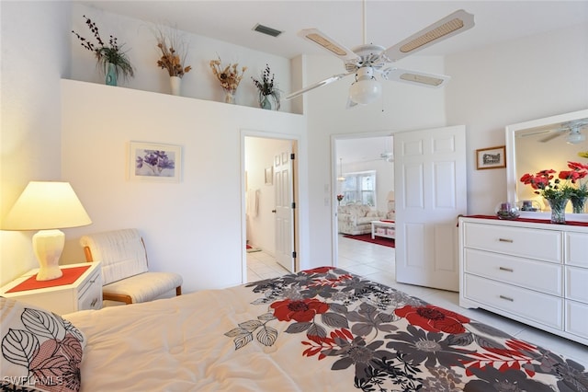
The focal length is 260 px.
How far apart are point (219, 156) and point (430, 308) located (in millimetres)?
2577

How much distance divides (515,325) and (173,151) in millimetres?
3746

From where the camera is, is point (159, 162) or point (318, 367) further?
point (159, 162)

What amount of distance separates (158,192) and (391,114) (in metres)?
3.04

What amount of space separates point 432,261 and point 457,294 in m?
0.44

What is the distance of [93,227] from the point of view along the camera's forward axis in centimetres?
244

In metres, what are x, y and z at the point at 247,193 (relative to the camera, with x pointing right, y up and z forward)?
(-1.14, 0.06, 6.31)

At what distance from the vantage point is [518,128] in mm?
2705

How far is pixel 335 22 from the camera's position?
274 cm

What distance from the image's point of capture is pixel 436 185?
3156 mm

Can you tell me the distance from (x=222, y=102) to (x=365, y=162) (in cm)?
756

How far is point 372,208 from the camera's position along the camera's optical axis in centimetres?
923

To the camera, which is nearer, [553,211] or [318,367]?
[318,367]

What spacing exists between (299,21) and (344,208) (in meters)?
5.67

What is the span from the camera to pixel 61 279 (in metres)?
1.63

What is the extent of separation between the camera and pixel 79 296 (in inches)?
61.1

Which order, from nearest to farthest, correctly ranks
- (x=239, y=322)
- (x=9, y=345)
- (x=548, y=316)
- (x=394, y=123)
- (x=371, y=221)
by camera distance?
(x=9, y=345), (x=239, y=322), (x=548, y=316), (x=394, y=123), (x=371, y=221)

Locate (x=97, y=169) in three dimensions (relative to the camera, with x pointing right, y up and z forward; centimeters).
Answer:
(-186, 25, 244)

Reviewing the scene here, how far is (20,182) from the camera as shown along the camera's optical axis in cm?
165

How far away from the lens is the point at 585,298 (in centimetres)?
193

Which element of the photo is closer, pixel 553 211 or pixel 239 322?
pixel 239 322

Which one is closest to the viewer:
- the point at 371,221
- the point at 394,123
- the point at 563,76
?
the point at 563,76

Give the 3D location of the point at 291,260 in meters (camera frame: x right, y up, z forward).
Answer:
(-0.03, -0.95, 3.79)
